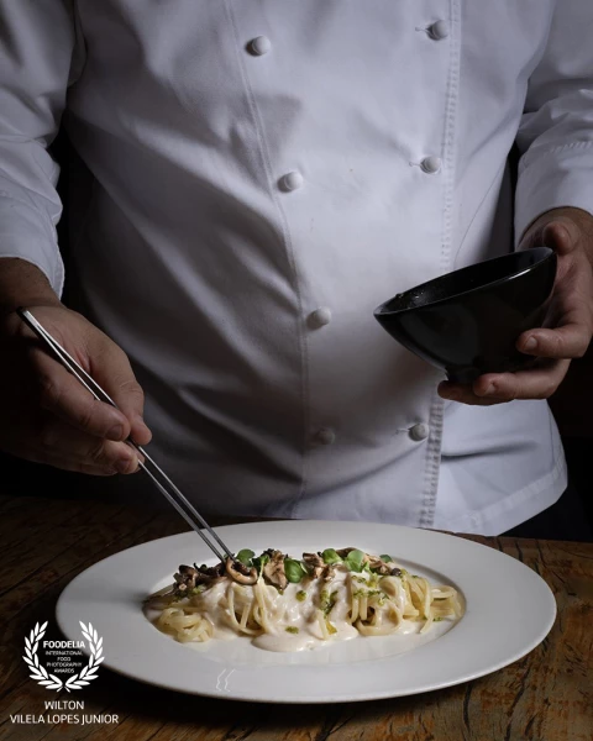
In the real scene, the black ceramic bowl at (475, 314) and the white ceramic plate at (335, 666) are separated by 10.2in, point to point.
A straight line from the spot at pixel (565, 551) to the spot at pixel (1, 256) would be 17.9in long.
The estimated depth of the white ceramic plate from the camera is 31.3in.
